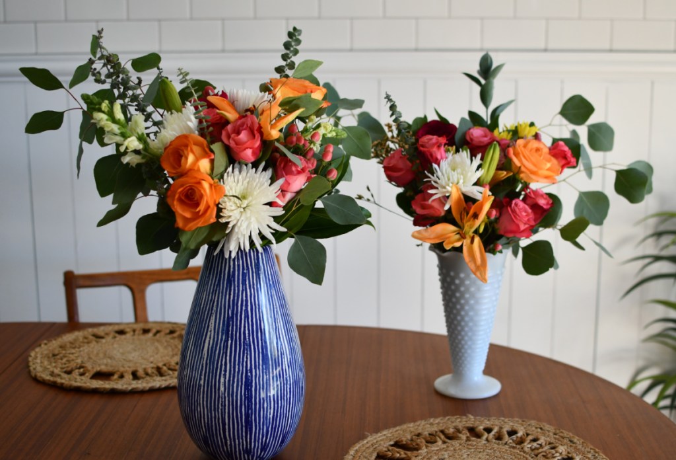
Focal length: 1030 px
Prompt: I'd like the distance from the camera to the chair backrest @ 124,280. [meters] Round it.
Response: 2.4

Prompt: If you stretched a string from the chair backrest @ 124,280 straight to the flower bouquet @ 218,154, how long would it be in meters? Round it.
Response: 1.0

Prompt: Can you estimate how far the vase foot @ 467,386 is from the woven jute placemat @ 111,357 in meters? Round it.
Response: 0.7

Prompt: depth from camera for the white hobnail vase @ 469,323
[meters] Round it.
Response: 1.8

Prompt: Report the depth value at the woven jute placemat @ 111,357. [meters] Round it.
Response: 2.0

Prompt: Could you check which is nearer to the camera, the flower bouquet @ 218,154 or the vase foot @ 467,386?
Response: flower bouquet

